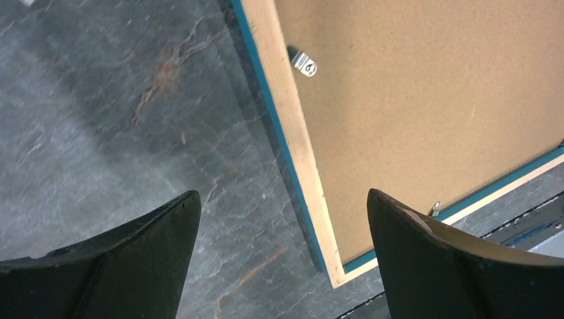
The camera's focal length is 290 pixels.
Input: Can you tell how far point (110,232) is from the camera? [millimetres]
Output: 92 mm.
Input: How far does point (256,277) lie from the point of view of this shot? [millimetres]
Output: 252 mm.
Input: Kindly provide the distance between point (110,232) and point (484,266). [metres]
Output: 0.104 m.
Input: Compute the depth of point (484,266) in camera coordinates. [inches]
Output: 2.4 in.
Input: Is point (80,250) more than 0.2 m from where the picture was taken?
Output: No.
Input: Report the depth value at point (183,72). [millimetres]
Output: 146 mm.
